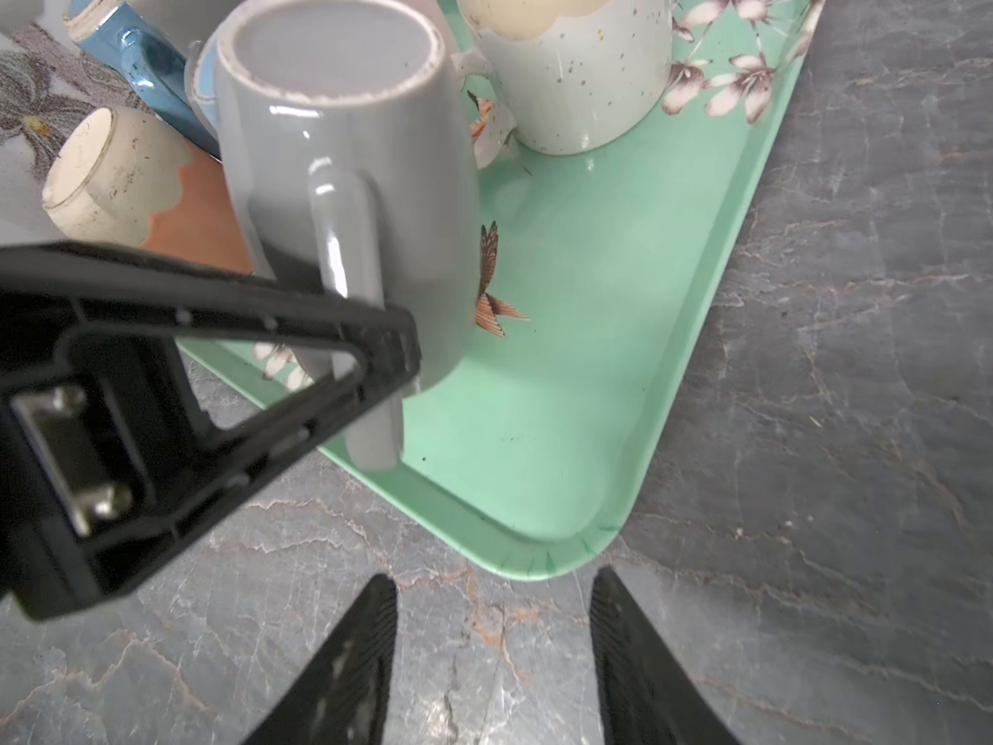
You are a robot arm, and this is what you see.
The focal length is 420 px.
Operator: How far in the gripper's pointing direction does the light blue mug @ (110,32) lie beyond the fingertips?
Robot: ~25.6 cm
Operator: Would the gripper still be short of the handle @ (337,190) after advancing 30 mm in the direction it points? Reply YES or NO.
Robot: YES
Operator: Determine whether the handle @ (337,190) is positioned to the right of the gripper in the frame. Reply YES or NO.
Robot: NO
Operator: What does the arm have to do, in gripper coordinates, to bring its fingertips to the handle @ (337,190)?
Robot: 3.3 cm to the left / 7.6 cm up / 4.1 cm forward
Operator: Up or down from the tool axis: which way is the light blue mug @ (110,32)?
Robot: up
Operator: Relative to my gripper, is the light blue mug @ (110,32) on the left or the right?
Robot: left
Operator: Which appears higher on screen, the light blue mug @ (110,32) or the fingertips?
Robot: the light blue mug @ (110,32)
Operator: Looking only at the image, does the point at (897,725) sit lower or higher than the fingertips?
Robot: lower
